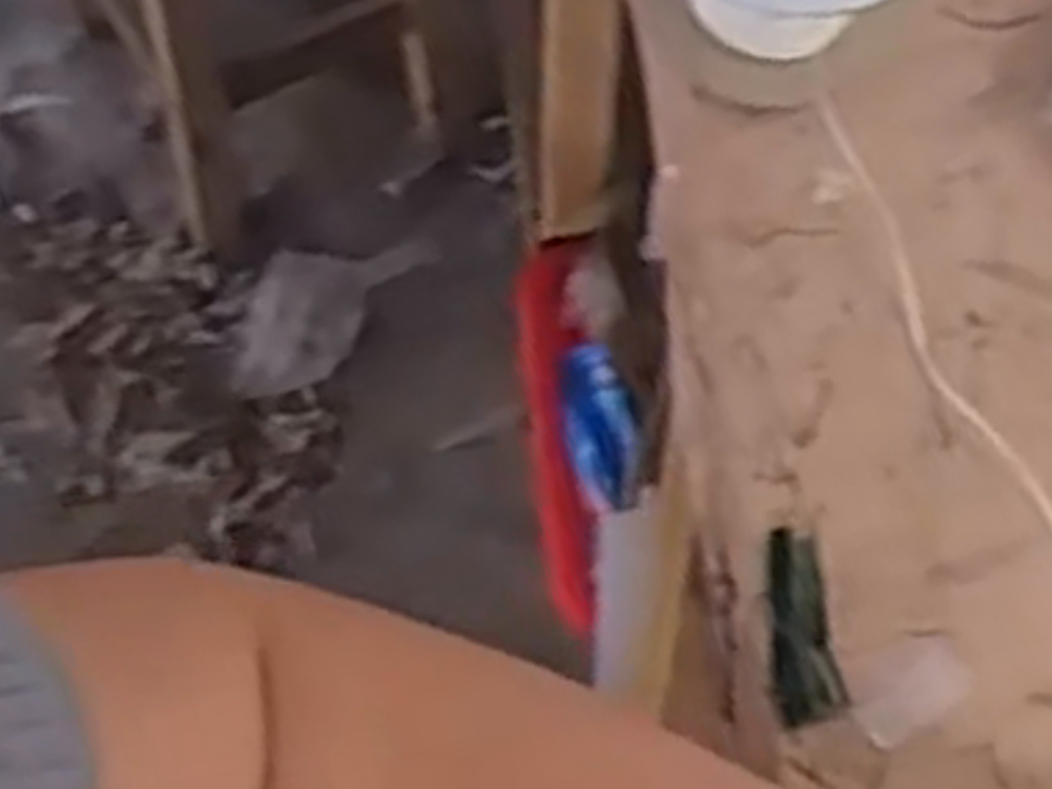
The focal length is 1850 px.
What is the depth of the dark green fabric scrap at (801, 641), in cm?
49.9
